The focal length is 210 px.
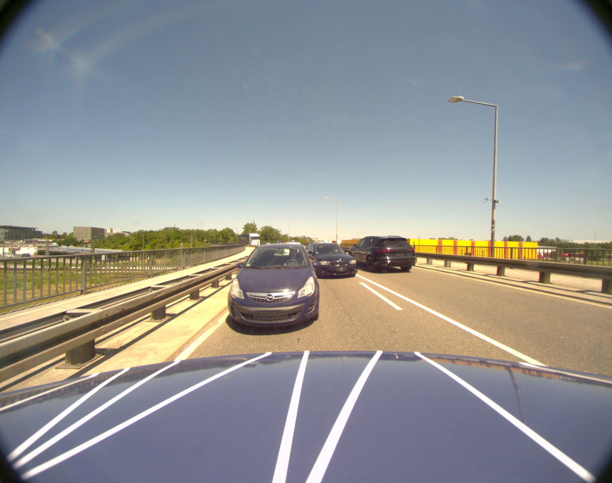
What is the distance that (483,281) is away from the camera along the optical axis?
25.4ft

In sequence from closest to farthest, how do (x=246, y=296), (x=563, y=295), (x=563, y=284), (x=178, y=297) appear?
(x=246, y=296) < (x=178, y=297) < (x=563, y=295) < (x=563, y=284)

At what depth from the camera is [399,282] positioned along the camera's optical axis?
26.9 ft

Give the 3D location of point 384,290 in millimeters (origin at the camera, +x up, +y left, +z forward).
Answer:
(-1501, -2469, 6862)

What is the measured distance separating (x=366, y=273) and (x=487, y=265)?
4589mm

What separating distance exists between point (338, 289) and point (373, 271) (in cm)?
303

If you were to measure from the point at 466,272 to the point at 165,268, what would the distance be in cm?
1291

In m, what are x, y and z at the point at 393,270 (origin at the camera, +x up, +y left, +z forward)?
(-1.07, -3.50, 8.73)

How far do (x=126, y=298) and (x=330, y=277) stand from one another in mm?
6212

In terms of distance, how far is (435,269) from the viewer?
10.9m

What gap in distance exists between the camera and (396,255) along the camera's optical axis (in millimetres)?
8675

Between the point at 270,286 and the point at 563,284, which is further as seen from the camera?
the point at 563,284

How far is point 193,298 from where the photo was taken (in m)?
4.47

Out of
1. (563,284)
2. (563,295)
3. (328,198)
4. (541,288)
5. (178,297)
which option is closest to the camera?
(178,297)

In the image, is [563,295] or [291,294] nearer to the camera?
[291,294]

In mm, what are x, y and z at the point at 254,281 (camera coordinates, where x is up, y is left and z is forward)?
(-706, 996, 4036)

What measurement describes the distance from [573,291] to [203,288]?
32.3 ft

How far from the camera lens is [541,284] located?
648 cm

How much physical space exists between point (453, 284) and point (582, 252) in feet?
15.1

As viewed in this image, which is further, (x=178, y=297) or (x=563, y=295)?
(x=563, y=295)

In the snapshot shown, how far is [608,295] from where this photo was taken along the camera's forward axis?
5081 mm

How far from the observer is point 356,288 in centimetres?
722

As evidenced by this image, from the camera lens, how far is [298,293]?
3617 millimetres
